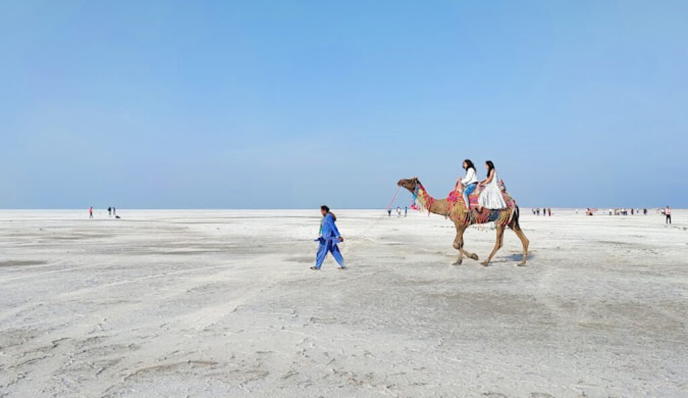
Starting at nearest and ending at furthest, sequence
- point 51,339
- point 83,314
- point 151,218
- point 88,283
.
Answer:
point 51,339
point 83,314
point 88,283
point 151,218

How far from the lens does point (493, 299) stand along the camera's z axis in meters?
8.27

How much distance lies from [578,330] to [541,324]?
1.56 feet

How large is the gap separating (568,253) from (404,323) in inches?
461

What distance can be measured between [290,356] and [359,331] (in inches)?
50.9

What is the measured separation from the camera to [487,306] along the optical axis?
7.71 meters

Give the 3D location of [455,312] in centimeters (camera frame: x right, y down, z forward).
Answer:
(170, 172, 726)

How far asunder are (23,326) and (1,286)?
13.3ft

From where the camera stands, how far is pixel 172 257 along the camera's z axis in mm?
14922

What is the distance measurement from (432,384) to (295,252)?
1283 centimetres

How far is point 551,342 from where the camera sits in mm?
5609

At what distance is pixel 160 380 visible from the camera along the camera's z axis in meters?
4.36

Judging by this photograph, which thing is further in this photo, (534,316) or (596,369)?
(534,316)

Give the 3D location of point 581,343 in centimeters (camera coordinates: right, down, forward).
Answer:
(277, 168, 559)

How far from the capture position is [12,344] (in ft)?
18.0

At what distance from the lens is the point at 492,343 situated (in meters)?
5.57

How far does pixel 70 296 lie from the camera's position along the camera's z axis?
8.40m

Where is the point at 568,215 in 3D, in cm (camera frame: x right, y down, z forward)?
(3740, 274, 7962)

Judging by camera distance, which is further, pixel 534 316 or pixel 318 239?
pixel 318 239

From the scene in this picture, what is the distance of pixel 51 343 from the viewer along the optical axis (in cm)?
553

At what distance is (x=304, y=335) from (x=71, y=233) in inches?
1049

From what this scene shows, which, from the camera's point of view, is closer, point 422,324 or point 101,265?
point 422,324

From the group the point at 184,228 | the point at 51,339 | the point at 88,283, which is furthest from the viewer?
the point at 184,228
